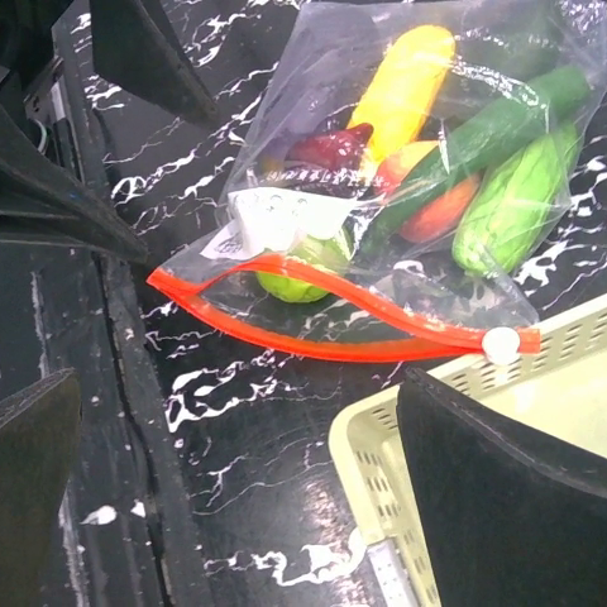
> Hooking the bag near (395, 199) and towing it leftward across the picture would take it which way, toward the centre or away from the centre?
Toward the centre
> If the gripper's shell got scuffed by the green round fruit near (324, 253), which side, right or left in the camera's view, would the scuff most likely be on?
Right
